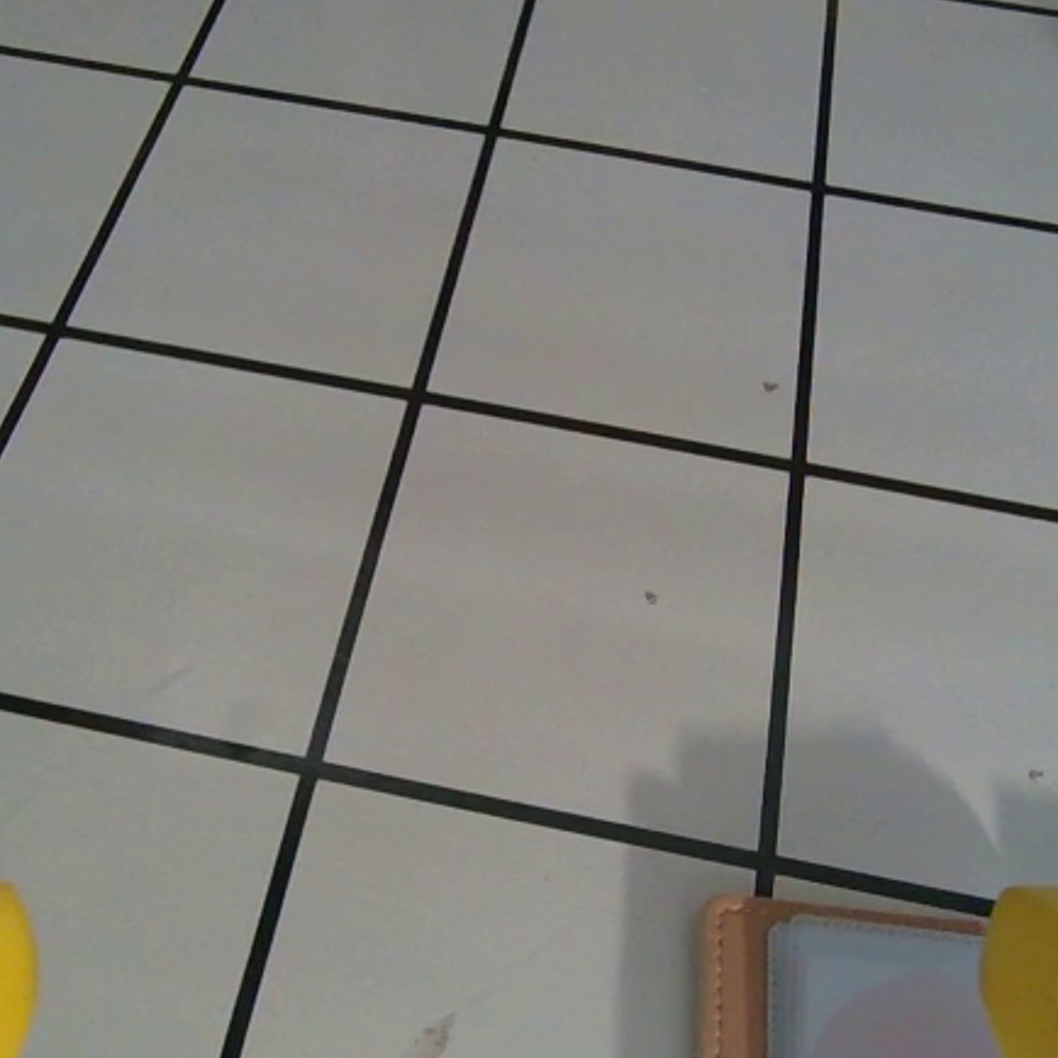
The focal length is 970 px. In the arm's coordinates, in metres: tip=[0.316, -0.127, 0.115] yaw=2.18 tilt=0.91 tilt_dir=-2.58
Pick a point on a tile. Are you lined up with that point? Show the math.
Tile: at (591, 578)
Going straight down, the gripper lands at: (468, 991)
Gap right in the image ~ 0.028 m
Gap up in the image ~ 0.093 m
Image right, in the arm's axes = (cos(yaw), sin(yaw)) = (cos(2.18), sin(2.18)) = (-0.572, 0.820)
Image up, in the arm's axes = (-sin(yaw), cos(yaw)) = (-0.820, -0.572)
Move = gap right * image right + gap up * image up = 0.028 * (-0.572, 0.820) + 0.093 * (-0.820, -0.572) = (-0.092, -0.030) m
Target = tip + move = (0.316, -0.127) + (-0.092, -0.030) = (0.224, -0.157) m
Length of the move = sqrt((-0.092)**2 + (-0.030)**2) = 0.097 m
Lined up (within 0.02 m)? 0.097 >= 0.02, so no
